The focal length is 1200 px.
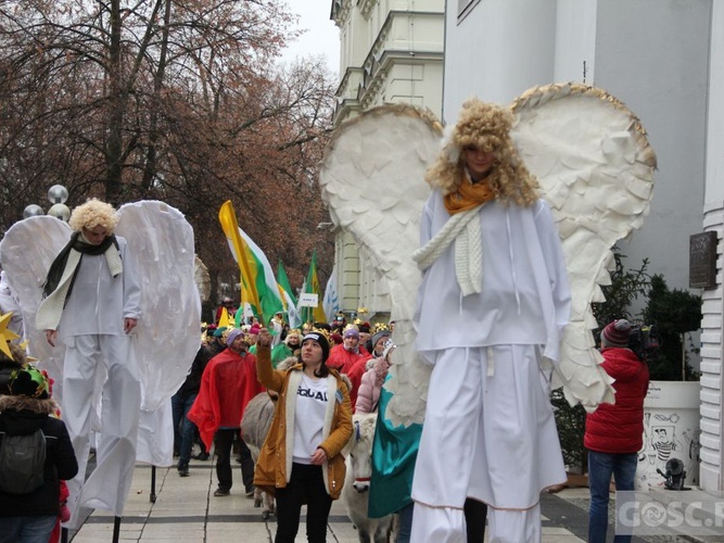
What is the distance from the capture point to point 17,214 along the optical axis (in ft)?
82.3

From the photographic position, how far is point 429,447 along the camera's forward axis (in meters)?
5.25

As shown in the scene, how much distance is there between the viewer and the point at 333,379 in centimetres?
776

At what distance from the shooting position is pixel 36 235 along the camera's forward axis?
914 centimetres

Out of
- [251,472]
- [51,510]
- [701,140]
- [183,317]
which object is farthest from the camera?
[701,140]

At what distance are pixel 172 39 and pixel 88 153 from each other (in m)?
3.20

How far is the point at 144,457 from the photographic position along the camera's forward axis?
9.78 m

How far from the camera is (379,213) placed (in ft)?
19.4

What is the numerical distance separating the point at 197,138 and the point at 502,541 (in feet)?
72.9

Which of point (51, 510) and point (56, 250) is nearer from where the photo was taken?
point (51, 510)

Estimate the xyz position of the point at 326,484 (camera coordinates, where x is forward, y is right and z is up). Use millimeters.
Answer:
(7545, -224, -1336)

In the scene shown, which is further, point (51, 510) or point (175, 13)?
point (175, 13)

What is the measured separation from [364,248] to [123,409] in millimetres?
3094

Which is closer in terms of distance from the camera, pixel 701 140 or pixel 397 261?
pixel 397 261

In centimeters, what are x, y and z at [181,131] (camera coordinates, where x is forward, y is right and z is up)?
(2630, -394, 305)

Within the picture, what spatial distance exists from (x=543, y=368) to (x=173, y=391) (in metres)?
4.45

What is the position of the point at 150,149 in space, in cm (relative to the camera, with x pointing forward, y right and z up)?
(2704, -476, 274)

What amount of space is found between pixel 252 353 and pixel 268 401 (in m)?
3.47

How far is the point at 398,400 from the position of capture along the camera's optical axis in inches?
233

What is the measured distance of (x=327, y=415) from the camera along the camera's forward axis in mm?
7569

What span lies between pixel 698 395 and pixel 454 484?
8126 millimetres

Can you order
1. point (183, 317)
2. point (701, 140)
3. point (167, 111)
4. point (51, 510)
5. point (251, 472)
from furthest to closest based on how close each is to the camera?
point (167, 111) > point (701, 140) > point (251, 472) > point (183, 317) > point (51, 510)

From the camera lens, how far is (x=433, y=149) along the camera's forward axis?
580cm
